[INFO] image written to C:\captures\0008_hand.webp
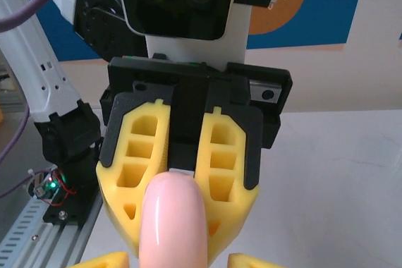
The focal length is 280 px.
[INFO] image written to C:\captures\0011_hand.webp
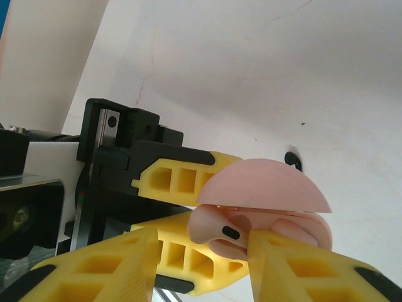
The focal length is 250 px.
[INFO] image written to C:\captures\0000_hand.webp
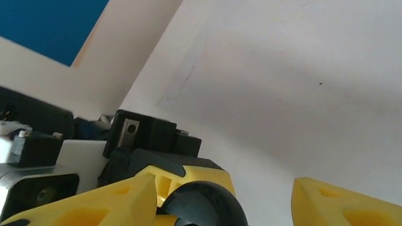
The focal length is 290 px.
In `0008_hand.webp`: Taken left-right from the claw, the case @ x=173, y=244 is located 0.2 cm left.
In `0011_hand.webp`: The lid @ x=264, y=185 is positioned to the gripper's right.
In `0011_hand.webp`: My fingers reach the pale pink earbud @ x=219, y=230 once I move 0.6 cm right, 0.6 cm up and 0.2 cm back.
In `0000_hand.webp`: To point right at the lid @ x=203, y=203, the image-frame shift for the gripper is down.
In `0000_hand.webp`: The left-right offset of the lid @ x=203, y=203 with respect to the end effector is 0.9 cm left.
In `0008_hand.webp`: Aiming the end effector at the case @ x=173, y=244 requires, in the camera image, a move up.
